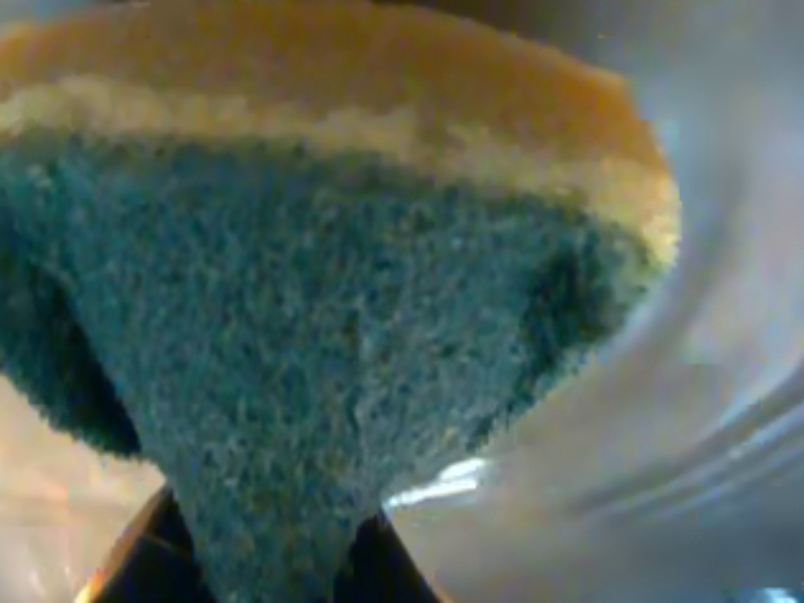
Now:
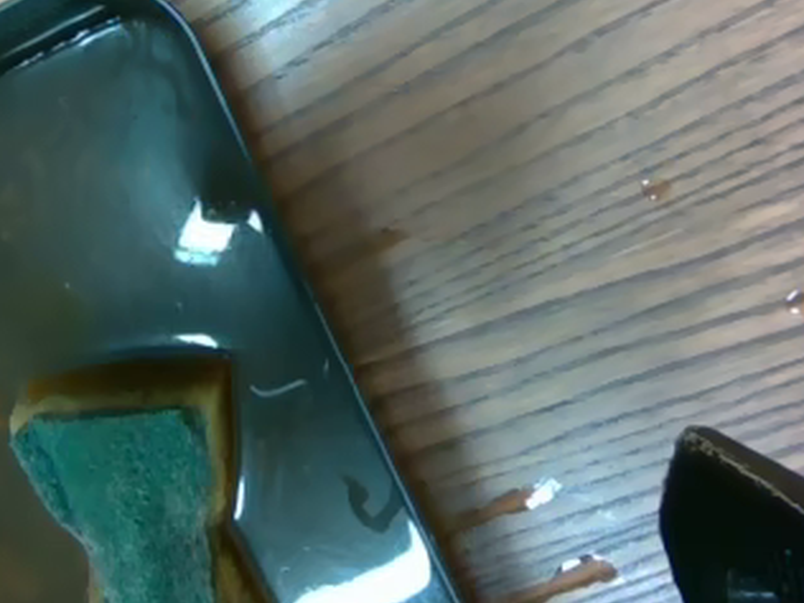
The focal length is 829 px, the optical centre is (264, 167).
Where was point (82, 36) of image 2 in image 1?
out of view
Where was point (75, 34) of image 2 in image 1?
out of view
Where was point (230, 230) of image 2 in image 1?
out of view
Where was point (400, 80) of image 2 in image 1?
out of view
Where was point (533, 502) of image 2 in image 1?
out of view
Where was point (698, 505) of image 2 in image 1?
on the gripper
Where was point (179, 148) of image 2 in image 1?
out of view
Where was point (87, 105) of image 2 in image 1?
out of view
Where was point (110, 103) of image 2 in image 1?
out of view
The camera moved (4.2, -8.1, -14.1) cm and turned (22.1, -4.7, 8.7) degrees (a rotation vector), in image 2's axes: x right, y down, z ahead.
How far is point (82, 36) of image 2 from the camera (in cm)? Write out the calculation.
Same point in image 1: out of view, so can't triangulate
Depth by eye ≈ 20.8 cm
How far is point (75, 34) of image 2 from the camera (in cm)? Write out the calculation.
Same point in image 1: out of view, so can't triangulate
Depth by eye ≈ 20.7 cm
